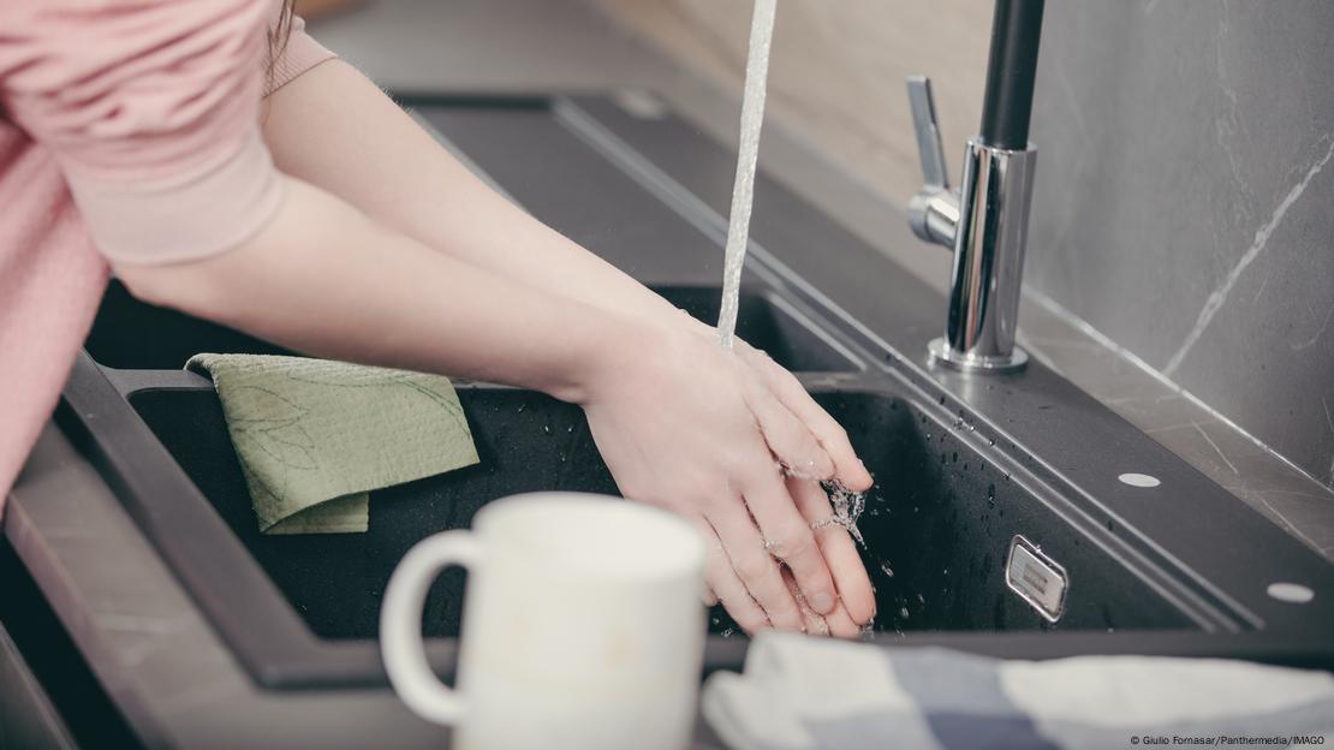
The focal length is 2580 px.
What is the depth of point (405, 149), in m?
1.23
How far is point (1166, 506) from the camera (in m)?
1.15
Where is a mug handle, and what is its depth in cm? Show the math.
Location: (410, 624)
Opposite edges: (414, 710), (432, 536)
Size in pixels = sqrt((432 - 414)**2 + (710 - 536)**2) = 175 px
Real size ~ 6.0 cm
Depth = focal length * real size / size in pixels = 2580 * 6.0 / 175 = 88.5 cm
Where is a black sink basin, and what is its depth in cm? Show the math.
Location: (555, 448)
Opposite edges: (186, 472), (1187, 625)
Size in pixels = sqrt((1187 - 186)**2 + (625 - 472)**2) = 1013 px
Real size ~ 49.5 cm
Depth = focal length * real size / size in pixels = 2580 * 49.5 / 1013 = 126.1 cm
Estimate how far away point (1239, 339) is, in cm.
128.9
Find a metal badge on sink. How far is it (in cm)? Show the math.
Location: (1037, 578)
Opposite edges: (1010, 541), (1061, 614)
Size in pixels = sqrt((1061 - 1010)**2 + (614 - 541)**2) = 89 px
Real size ~ 4.1 cm
Depth = focal length * real size / size in pixels = 2580 * 4.1 / 89 = 118.9 cm
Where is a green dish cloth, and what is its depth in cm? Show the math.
Location: (332, 434)
Opposite edges: (228, 426), (474, 447)
Size in pixels = sqrt((474 - 228)**2 + (447 - 426)**2) = 247 px
Real size ~ 11.9 cm
Depth = focal length * real size / size in pixels = 2580 * 11.9 / 247 = 124.3 cm
